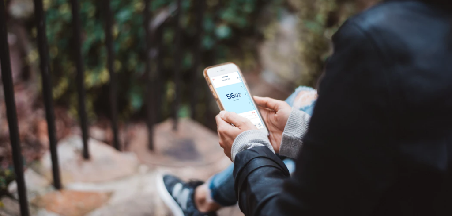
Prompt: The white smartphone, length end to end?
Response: around 5.4 inches

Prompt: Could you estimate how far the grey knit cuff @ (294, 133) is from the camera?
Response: around 33.0 inches

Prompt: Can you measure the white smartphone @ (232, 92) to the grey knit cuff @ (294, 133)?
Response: around 4.6 inches

